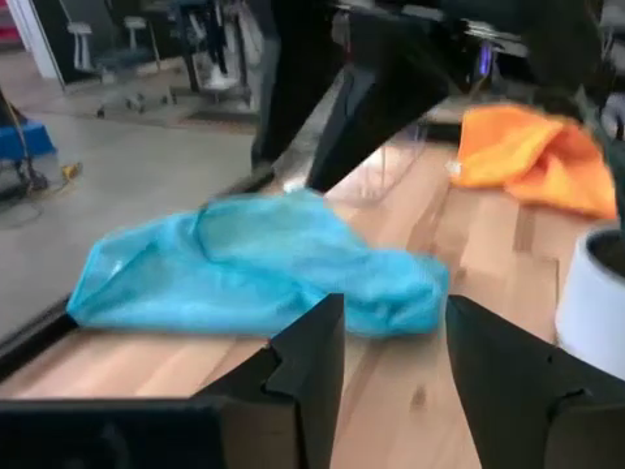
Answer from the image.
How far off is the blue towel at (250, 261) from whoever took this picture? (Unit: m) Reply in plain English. The camera is 0.404 meters from the blue towel at (250, 261).
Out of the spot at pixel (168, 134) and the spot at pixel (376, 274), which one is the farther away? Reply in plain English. The spot at pixel (168, 134) is deeper.
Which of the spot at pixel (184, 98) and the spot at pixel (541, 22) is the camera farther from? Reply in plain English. I think the spot at pixel (184, 98).
